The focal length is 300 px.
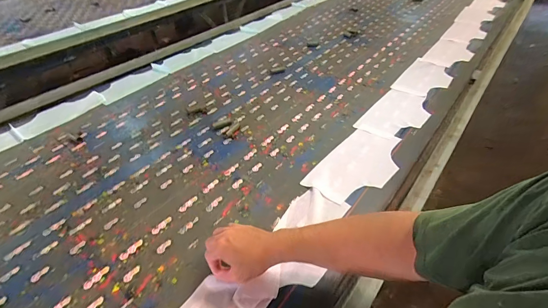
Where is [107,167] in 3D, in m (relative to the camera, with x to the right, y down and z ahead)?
(-0.479, 0.039, 0.851)

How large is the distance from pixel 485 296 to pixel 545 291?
0.047 metres

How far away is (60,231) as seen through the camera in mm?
684

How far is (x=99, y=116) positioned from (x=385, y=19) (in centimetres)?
167.6

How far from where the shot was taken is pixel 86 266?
61.1 cm

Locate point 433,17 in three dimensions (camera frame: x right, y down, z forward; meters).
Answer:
(1.009, -0.866, 1.879)

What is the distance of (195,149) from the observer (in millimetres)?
896

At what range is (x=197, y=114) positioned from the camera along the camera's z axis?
3.402ft

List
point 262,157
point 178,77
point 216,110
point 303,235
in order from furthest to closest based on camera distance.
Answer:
point 178,77, point 216,110, point 262,157, point 303,235

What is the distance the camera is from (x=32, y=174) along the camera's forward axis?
0.863 metres

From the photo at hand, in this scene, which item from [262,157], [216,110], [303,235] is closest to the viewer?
[303,235]

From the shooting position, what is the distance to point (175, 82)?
4.085 feet

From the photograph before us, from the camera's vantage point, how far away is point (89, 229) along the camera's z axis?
683 millimetres

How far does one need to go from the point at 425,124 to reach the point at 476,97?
31.5 cm

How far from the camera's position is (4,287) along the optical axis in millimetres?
587

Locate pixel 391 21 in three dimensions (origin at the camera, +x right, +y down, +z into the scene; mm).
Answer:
(728, -820, 1833)

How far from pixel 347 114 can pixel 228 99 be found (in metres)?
0.437

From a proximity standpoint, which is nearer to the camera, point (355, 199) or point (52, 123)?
point (355, 199)

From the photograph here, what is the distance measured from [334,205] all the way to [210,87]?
0.738 m

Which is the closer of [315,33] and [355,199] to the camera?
[355,199]

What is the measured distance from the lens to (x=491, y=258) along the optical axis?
307 mm

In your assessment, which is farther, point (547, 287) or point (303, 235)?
point (303, 235)

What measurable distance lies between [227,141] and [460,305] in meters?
0.738
